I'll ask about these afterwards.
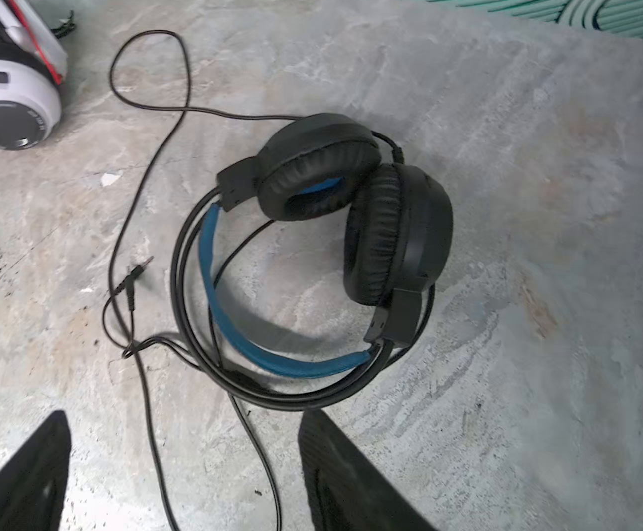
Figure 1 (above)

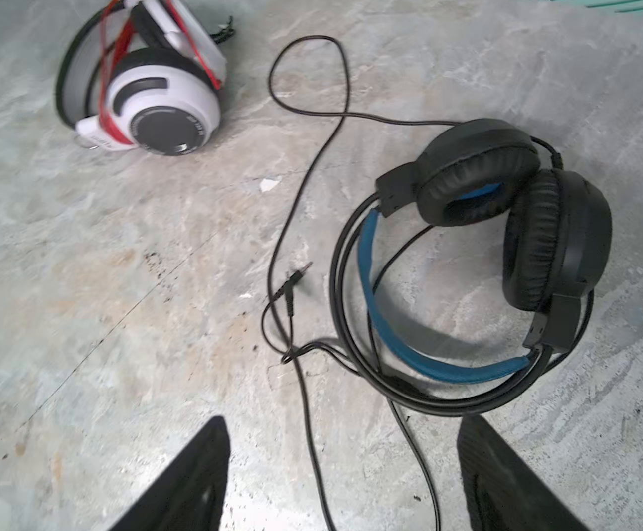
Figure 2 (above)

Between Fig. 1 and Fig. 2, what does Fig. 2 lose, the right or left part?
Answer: right
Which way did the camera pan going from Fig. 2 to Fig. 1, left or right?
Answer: right
